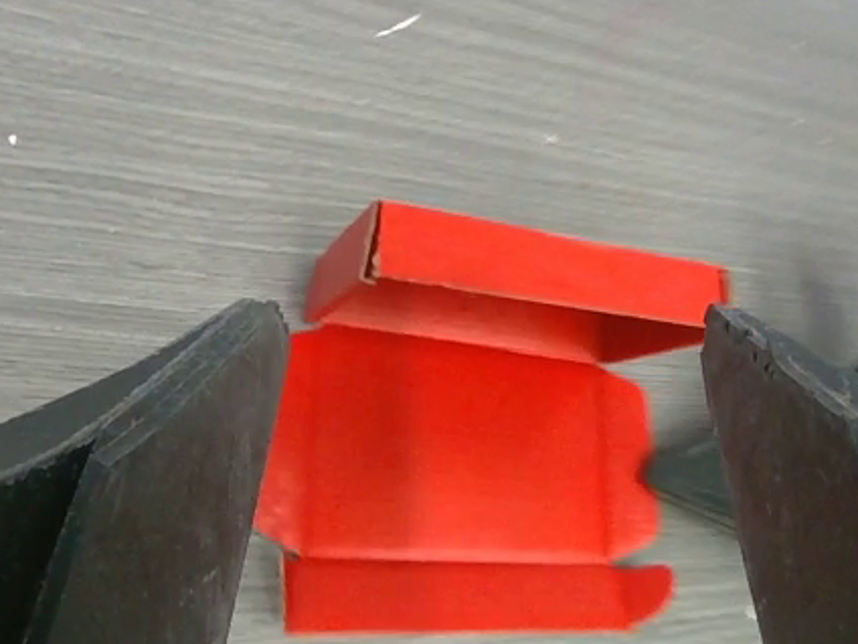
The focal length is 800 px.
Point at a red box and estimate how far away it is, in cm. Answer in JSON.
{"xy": [454, 487], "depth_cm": 28.6}
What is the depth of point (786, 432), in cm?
10.7
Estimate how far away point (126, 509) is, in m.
0.087
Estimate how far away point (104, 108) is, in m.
0.283
